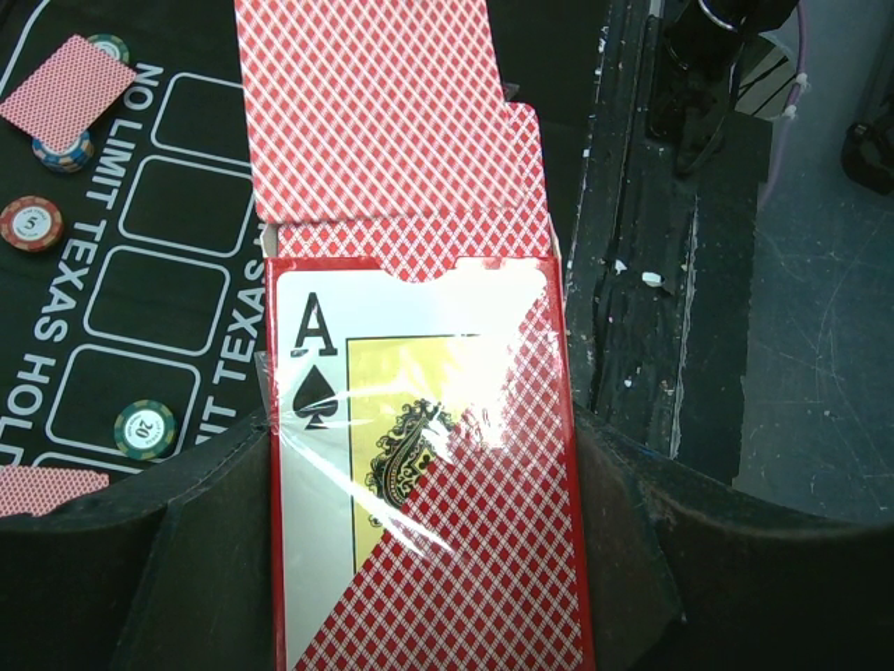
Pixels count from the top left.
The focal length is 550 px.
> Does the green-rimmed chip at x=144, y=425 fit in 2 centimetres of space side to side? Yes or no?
No.
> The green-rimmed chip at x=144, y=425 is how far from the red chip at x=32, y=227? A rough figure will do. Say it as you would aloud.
Seventeen centimetres.
